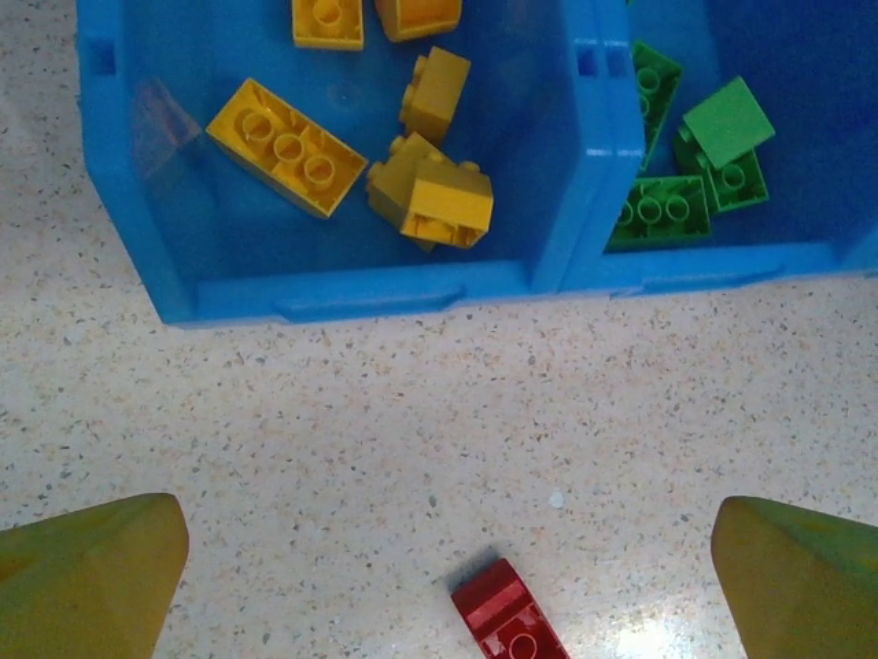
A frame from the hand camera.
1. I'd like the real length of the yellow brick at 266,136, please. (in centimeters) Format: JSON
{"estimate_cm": 6.3}
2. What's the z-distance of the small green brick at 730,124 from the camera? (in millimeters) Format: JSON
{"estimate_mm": 255}
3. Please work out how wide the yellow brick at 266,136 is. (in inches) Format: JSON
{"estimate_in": 1.3}
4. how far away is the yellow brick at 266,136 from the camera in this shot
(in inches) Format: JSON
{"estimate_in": 9.3}
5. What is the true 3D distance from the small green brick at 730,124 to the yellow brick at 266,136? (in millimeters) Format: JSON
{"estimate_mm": 218}
